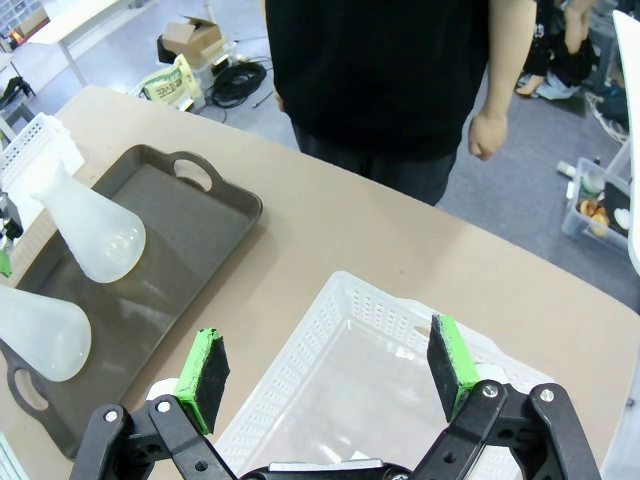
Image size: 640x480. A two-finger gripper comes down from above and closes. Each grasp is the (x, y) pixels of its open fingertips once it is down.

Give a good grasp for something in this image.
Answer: [[40, 220], [74, 160]]

